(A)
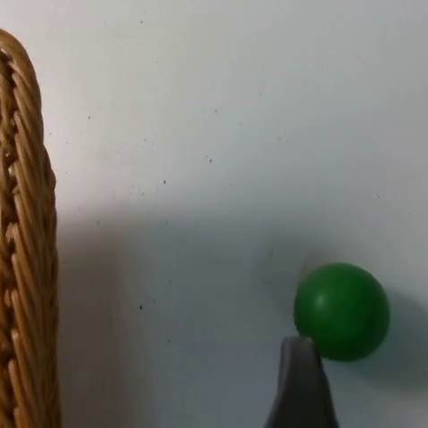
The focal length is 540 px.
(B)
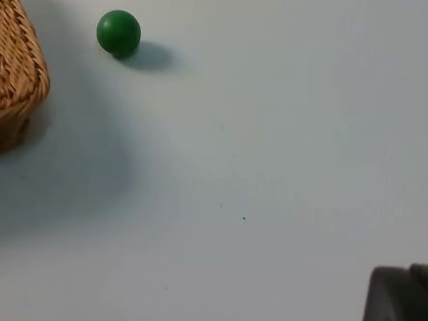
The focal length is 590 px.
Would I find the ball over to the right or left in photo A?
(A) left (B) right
(B)
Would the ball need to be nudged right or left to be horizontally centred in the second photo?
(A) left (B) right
(B)
